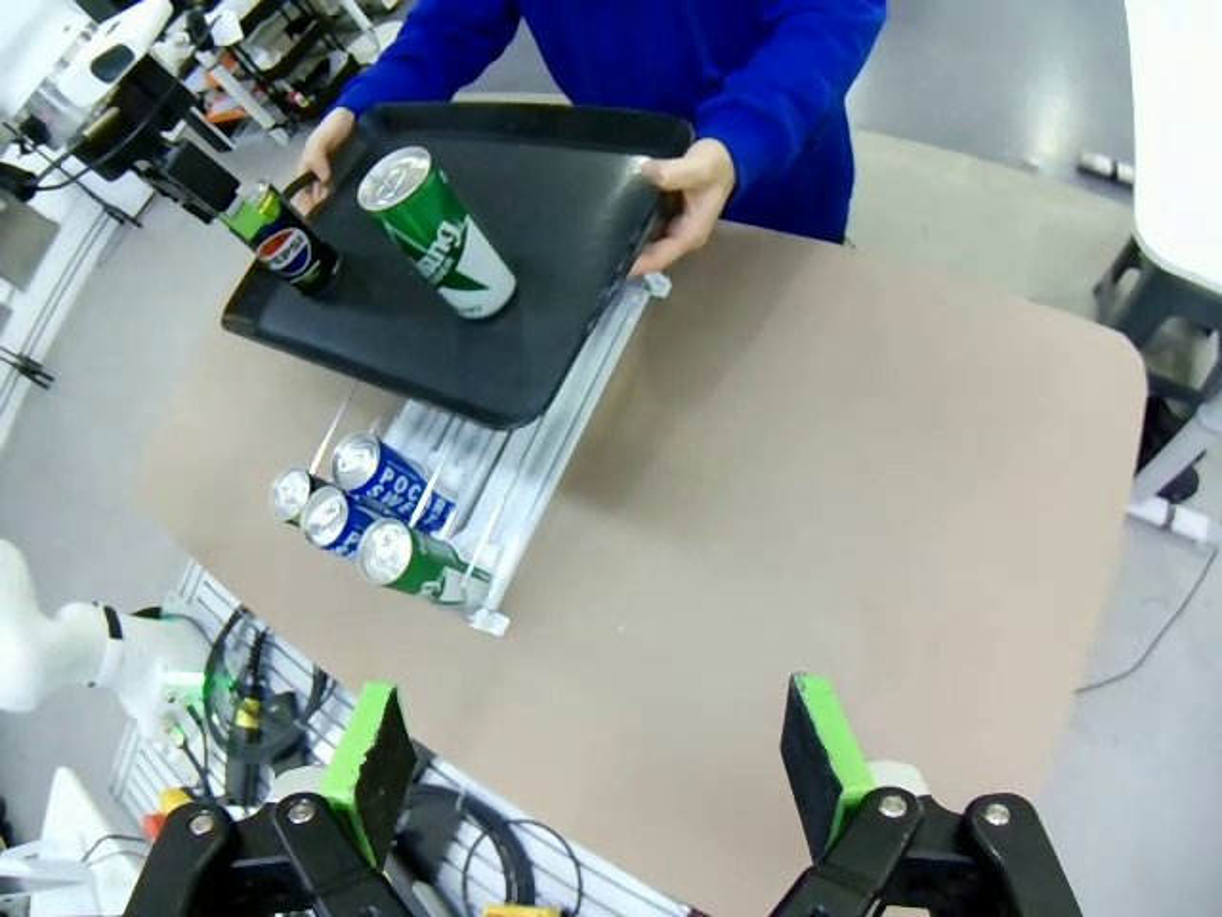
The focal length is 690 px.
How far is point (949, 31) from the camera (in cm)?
180.5
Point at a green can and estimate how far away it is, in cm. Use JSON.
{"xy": [401, 558], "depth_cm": 50.4}
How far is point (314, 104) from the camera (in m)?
2.462
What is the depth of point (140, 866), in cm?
76.0
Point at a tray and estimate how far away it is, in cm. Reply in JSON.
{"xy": [545, 176], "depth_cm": 54.0}
